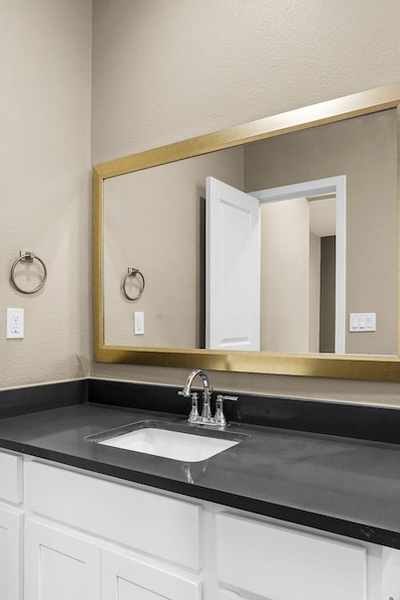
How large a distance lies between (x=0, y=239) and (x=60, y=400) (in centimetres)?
66

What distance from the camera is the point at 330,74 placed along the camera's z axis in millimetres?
1531

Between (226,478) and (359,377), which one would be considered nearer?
(226,478)

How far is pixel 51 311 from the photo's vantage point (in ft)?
6.54

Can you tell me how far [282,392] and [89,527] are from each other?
0.70 metres

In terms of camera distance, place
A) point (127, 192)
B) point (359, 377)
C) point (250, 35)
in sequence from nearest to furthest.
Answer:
point (359, 377) → point (250, 35) → point (127, 192)

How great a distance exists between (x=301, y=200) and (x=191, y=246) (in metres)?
0.46

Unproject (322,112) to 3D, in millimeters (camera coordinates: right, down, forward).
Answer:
(373, -566, 1512)

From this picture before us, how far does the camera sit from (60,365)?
6.62 ft

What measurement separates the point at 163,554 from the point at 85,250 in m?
1.36

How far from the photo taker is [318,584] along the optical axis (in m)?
0.89

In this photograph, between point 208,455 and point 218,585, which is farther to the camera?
point 208,455

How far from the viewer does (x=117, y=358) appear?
6.62ft

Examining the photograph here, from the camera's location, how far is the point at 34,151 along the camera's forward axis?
6.40ft

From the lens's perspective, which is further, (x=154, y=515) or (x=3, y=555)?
(x=3, y=555)

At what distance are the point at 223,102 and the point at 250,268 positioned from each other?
0.60 meters

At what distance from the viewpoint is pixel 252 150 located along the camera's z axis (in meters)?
1.66

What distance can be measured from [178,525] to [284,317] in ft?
2.40

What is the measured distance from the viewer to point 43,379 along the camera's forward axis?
1.95 m

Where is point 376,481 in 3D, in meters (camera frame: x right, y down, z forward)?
(0.39, 0.40, 1.06)

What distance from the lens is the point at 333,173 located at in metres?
1.49

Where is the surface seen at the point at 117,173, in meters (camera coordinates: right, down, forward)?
(-0.33, -0.51, 2.05)

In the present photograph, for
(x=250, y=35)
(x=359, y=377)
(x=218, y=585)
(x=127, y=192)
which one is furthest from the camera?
(x=127, y=192)
